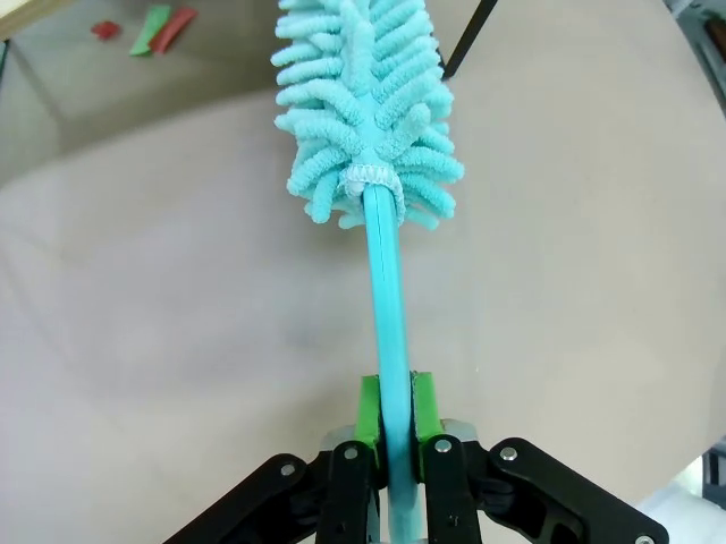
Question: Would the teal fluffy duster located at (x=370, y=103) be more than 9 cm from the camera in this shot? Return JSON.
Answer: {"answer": true}

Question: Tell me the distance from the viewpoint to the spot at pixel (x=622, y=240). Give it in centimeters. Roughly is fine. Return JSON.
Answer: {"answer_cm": 30}

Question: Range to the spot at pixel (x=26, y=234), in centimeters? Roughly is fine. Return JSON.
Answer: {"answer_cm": 23}

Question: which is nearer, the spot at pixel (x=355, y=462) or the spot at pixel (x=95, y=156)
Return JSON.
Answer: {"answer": "spot at pixel (x=355, y=462)"}

